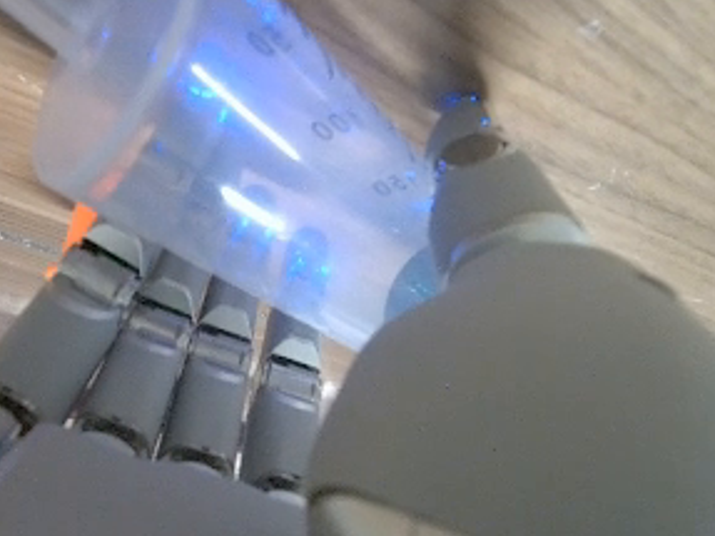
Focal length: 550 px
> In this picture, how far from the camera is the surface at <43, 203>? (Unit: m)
0.252 metres.
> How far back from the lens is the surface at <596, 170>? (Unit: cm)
16.5 centimetres.
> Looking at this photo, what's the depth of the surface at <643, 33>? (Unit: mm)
118 millimetres.
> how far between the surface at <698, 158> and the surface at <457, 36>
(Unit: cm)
7.1 centimetres.
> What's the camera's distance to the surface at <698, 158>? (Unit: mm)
155 millimetres.
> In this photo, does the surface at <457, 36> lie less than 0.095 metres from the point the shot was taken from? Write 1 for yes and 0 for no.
0
